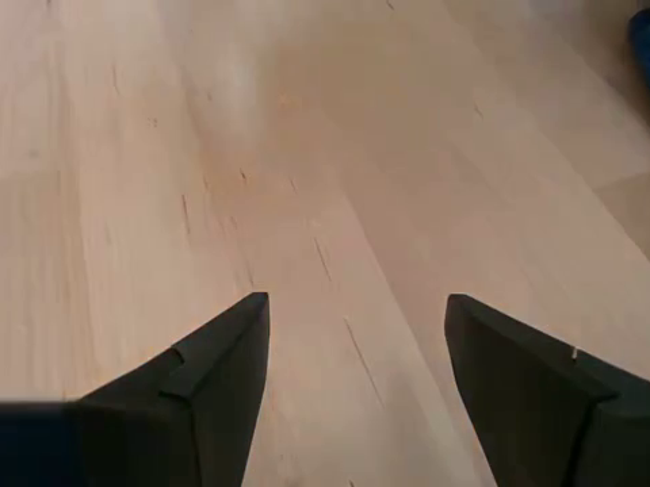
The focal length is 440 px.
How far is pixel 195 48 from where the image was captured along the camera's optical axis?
0.212 metres

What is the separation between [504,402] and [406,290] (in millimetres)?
71

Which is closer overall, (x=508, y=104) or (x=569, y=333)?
(x=569, y=333)

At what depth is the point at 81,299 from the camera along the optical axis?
14.3cm

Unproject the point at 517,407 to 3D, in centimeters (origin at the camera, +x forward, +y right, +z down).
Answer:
(7.6, 3.3, 2.8)

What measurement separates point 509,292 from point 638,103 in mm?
126

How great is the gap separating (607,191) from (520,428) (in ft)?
0.451

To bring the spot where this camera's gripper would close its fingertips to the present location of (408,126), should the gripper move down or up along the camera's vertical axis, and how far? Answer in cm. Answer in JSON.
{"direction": "up", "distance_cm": 6.9}

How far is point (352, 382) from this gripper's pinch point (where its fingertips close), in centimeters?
3.3

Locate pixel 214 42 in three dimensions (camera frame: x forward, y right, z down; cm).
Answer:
(21.5, -5.5, -9.9)

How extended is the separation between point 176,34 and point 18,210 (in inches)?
4.56

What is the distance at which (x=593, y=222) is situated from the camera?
167 millimetres

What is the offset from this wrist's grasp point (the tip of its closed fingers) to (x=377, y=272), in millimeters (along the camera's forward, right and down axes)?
(43, 9, -8)

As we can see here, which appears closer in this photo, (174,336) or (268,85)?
(174,336)

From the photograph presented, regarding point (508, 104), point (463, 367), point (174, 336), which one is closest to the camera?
point (463, 367)

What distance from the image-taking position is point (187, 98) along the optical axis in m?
0.194

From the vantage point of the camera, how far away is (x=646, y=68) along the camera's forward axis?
0.609ft

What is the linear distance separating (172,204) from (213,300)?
0.143 ft

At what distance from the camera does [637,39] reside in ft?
0.621

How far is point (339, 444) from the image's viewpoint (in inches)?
4.87

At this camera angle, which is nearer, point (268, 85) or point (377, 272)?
point (377, 272)

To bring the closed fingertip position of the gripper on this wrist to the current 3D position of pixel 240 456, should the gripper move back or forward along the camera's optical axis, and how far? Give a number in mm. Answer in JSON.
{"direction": "back", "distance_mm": 30}

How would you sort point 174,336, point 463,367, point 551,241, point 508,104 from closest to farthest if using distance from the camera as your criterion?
point 463,367, point 174,336, point 551,241, point 508,104

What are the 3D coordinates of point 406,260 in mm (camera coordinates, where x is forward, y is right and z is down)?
(155, 29, 6)

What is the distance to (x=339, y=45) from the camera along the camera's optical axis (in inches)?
8.52

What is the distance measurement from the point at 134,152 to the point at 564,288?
17.0cm

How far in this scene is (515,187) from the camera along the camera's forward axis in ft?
0.572
